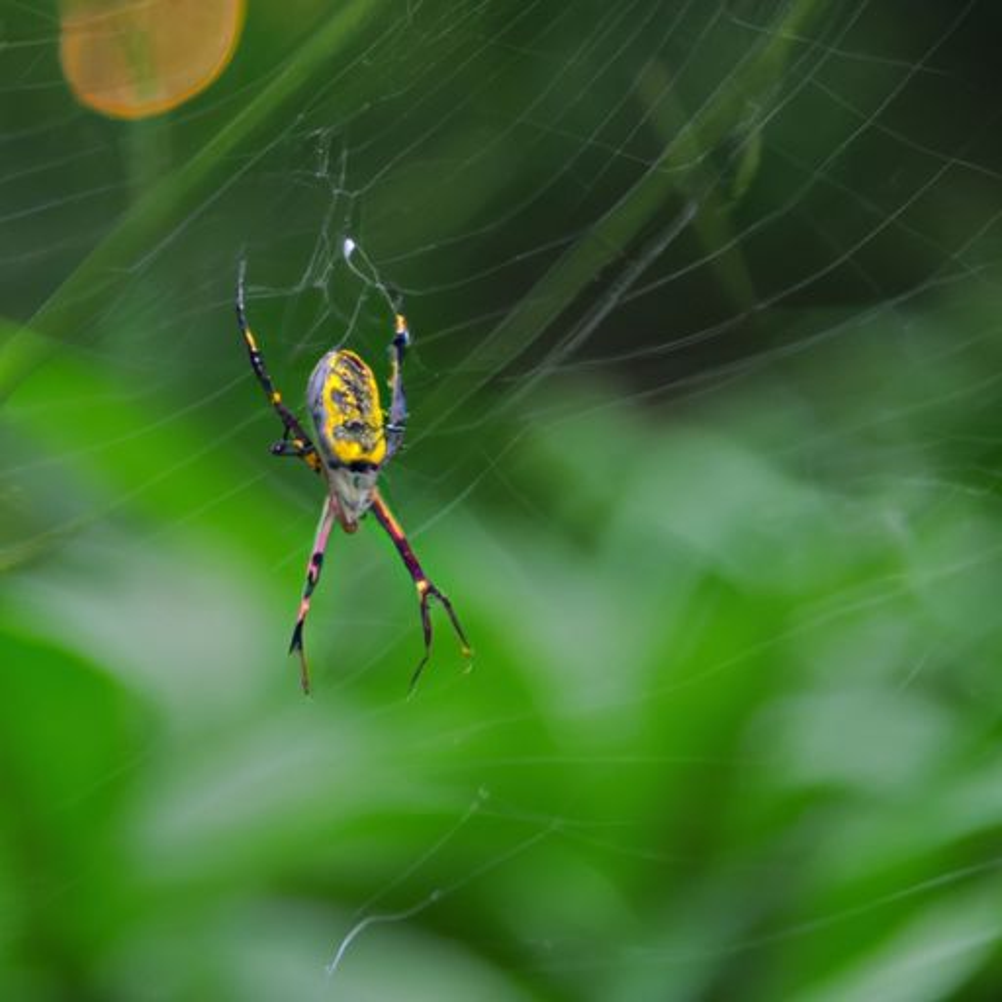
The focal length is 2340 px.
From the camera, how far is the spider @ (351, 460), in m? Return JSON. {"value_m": 0.325}
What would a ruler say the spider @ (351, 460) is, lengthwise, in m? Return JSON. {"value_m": 0.062}
